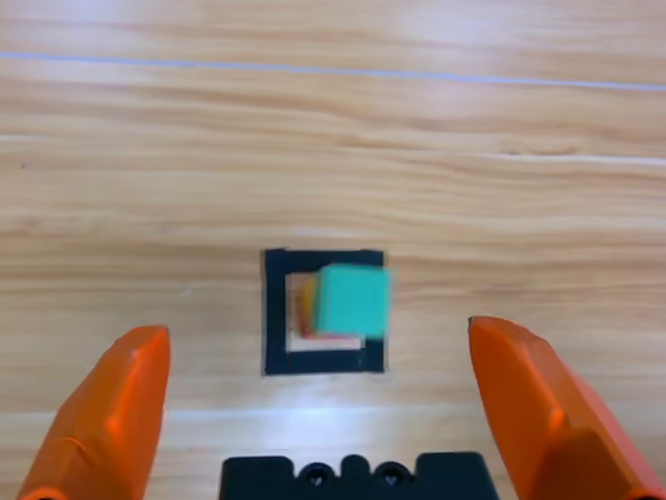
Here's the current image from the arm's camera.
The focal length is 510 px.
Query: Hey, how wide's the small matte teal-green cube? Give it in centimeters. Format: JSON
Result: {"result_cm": 4.9}
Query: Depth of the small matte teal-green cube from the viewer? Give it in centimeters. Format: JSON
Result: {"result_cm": 33.4}
